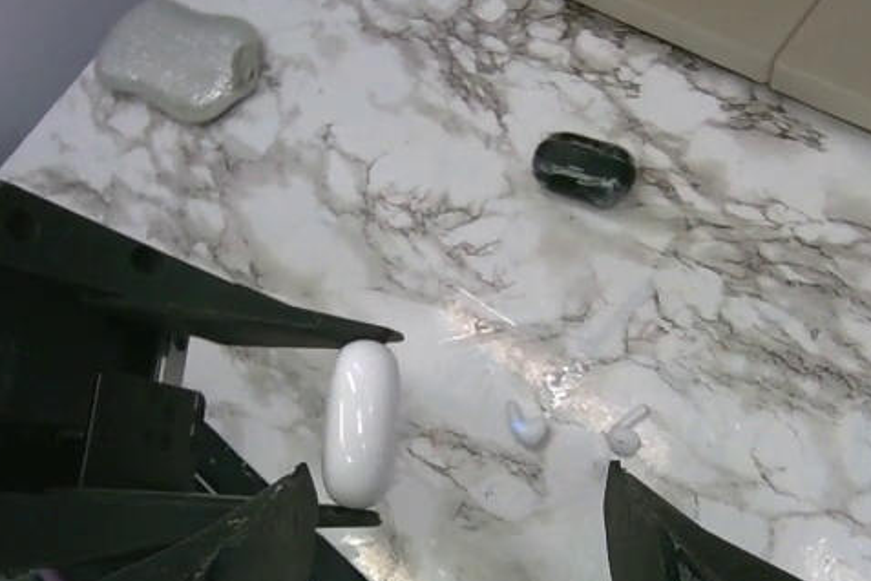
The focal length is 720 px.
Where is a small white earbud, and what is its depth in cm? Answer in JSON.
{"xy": [621, 439], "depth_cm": 41.0}
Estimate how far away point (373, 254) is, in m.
0.492
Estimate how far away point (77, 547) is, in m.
0.193
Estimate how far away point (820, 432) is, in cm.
39.2
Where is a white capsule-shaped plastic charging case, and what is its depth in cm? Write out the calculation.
Location: (366, 375)
Opposite edges: (355, 506), (367, 340)
Size in the image = sqrt((367 - 355)**2 + (506 - 340)**2) = 166 px
Real size ~ 5.2 cm
Depth = focal length * real size / size in the image = 720 * 5.2 / 166 = 22.6 cm
